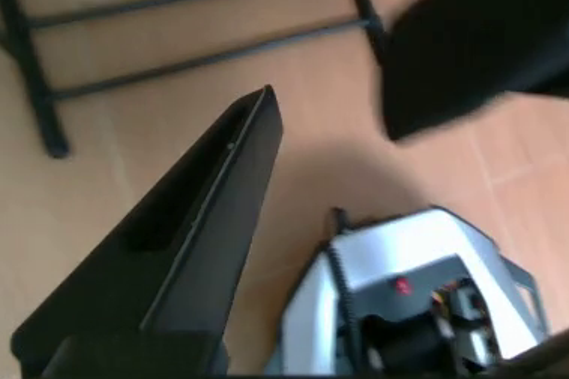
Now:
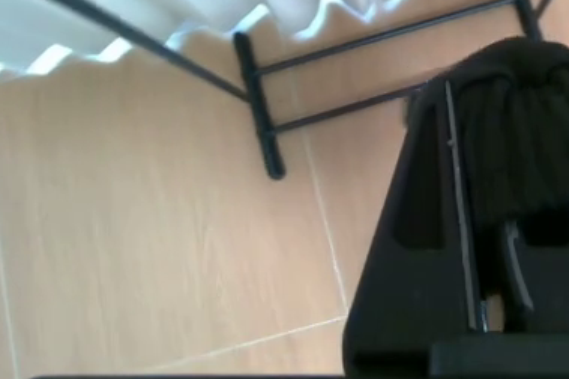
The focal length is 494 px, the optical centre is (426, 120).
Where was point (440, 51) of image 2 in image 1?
[267, 15]
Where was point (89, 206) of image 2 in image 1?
out of view
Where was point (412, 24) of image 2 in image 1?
out of view
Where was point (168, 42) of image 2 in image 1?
out of view
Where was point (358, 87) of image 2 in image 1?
[170, 49]
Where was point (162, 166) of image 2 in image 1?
out of view
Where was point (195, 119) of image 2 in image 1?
out of view
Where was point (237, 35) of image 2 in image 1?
out of view
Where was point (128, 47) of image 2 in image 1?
out of view
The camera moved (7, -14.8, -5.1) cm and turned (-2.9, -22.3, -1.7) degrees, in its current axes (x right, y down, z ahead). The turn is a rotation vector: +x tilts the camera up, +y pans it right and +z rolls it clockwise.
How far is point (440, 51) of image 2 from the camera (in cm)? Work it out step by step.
Same point in image 1: (267, 15)
Lens distortion: small
Corrected for the turn = (267, 15) rotated by (2.9, 22.3, 1.7) degrees = (467, -8)
Shift in y = -8 − 51 = -59 px
Pixels from centre = -8 − 120 = -128 px
Depth = (focal length × move down − pixels from centre × move ahead) / shift = (494 × (-14.8) − (-128) × (-5.1)) / (-59) = (-7311.2 − 652.8) / (-59) = -7964 / (-59) = 135.0 cm
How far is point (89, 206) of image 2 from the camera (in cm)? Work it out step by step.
Same point in image 1: out of view, so can't triangulate
Estimated depth ≈ 126.8 cm
